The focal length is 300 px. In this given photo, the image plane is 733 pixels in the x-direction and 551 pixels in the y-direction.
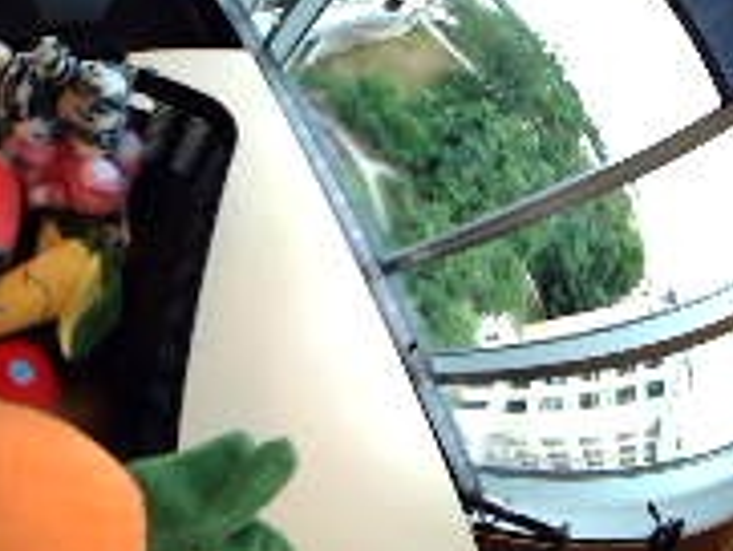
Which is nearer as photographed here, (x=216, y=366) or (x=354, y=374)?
(x=216, y=366)

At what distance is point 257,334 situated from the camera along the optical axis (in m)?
0.39

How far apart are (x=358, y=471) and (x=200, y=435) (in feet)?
0.83

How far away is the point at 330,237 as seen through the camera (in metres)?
0.52

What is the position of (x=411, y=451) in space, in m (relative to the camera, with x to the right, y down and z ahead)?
(0.090, 0.316, 0.522)

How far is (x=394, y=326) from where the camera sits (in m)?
1.04

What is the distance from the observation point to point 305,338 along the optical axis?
1.432 feet

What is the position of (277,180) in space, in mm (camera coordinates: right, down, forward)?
(-152, -165, 498)

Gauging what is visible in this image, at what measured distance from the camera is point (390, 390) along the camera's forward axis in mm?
523

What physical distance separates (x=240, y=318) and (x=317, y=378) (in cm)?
14.3

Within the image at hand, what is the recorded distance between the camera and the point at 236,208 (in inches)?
16.59

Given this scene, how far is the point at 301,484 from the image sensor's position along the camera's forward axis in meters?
0.37

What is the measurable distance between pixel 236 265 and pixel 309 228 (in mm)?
150

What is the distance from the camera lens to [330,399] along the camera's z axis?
1.433ft

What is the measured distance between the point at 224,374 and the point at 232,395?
27mm

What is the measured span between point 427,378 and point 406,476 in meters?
0.59

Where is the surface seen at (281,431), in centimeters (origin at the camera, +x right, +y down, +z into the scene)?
(-10.2, 20.8, 37.3)

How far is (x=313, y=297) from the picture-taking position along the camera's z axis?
1.525 feet

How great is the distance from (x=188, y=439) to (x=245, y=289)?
203 millimetres
